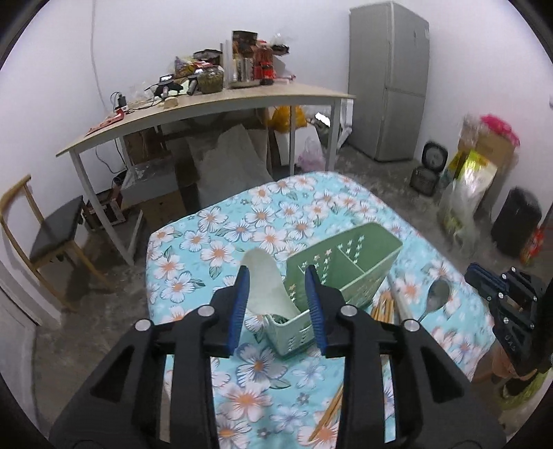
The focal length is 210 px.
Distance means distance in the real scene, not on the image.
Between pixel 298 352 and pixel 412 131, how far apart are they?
7.560 ft

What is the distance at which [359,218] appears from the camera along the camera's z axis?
18.38 inches

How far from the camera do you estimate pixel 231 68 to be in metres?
0.910

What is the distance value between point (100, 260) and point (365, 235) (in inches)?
55.94

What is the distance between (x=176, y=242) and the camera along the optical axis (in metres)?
0.419

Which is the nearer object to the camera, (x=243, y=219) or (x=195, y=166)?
(x=243, y=219)

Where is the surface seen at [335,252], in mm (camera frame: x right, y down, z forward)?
(74, 42, 264)

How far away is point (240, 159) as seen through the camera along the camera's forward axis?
1.302 m

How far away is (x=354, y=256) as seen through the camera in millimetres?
291

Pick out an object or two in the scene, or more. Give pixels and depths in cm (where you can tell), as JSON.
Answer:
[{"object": "rice cooker", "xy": [429, 169], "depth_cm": 146.3}, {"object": "cluttered desk", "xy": [207, 104], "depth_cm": 60.6}, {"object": "metal spoon", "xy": [436, 295]}, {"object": "white rice paddle", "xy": [266, 287]}, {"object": "chair", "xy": [52, 235]}, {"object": "green perforated utensil holder", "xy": [340, 273], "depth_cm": 26.6}]

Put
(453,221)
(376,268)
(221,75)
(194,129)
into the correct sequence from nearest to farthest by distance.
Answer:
1. (376,268)
2. (221,75)
3. (453,221)
4. (194,129)

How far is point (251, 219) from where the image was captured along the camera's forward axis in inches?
18.45

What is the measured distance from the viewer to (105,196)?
1.157 metres

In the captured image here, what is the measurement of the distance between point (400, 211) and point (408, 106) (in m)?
1.117

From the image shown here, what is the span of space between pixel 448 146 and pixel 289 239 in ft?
7.110

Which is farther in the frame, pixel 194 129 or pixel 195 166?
pixel 194 129

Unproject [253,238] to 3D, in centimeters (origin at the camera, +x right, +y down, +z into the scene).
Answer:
(-5.0, 3.8, 43.0)

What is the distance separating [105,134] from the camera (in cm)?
53.3
